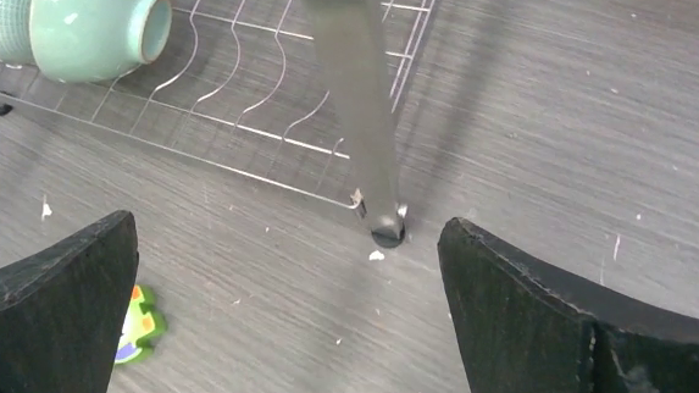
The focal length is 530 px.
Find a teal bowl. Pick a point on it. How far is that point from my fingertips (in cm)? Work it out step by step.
Where the fingertips would meet: pixel (286, 228), depth ~ 14.9 cm
Teal bowl: pixel (100, 5), depth ~ 34.4 cm
Forward = object depth - fingertip depth = 34.4 - 14.9 = 19.5 cm
Right of the fingertips ~ -12.6 cm
Down from the fingertips ~ -12.2 cm
Distance = sqrt(forward**2 + right**2 + down**2) = sqrt(19.5**2 + (-12.6)**2 + (-12.2)**2) = 26.2 cm
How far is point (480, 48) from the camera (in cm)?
40.2
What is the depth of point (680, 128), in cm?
34.8
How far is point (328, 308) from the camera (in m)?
0.363
